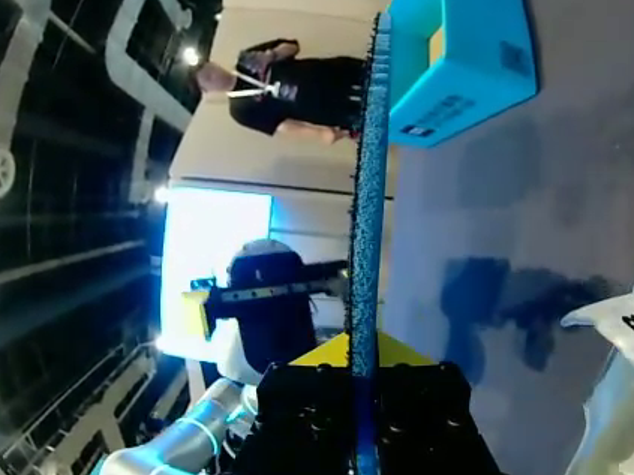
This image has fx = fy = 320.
How far from the camera would you say the point at (254, 26) is?
a. 6.5 ft
b. 12.0 ft
c. 22.2 ft
a. 6.5 ft
So how far away from us is the point at (492, 86) in this picture?
a. 2.1 ft
b. 1.0 ft
b. 1.0 ft
Compared with the point at (570, 375), is the point at (209, 99) closer to the camera?
a. No
b. Yes
a. No
Is the point at (150, 340) nearer the camera than the point at (314, 17) is?
a. Yes
b. No
b. No
